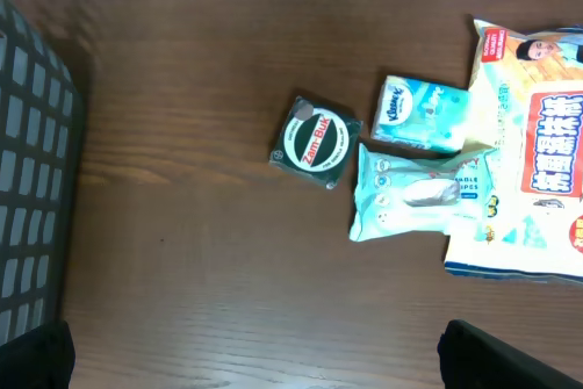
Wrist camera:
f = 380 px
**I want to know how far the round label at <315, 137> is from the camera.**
Approximately 0.326 m

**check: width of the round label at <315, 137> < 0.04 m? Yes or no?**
No

